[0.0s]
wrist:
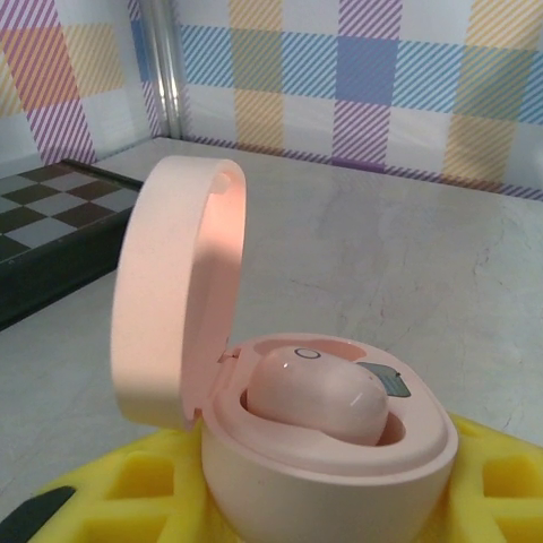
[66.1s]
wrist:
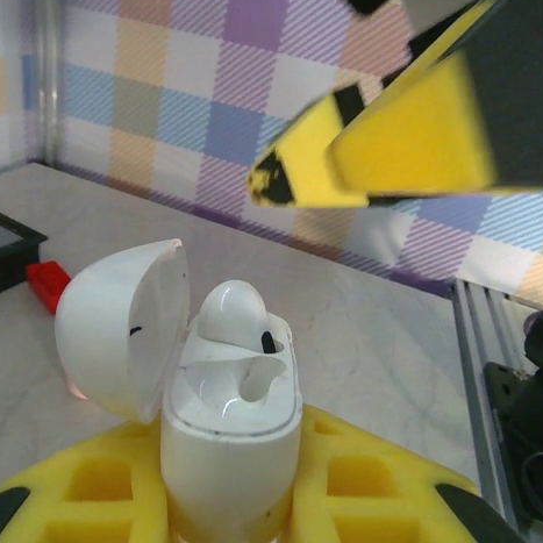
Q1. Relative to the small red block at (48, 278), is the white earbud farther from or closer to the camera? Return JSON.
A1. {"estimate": "closer"}

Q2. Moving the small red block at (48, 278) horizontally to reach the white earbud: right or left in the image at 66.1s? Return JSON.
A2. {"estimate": "right"}

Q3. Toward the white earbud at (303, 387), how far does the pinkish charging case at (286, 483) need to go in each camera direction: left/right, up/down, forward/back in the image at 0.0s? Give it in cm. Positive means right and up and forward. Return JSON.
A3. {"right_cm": 0.2, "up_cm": 0.9, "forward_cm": 0.9}

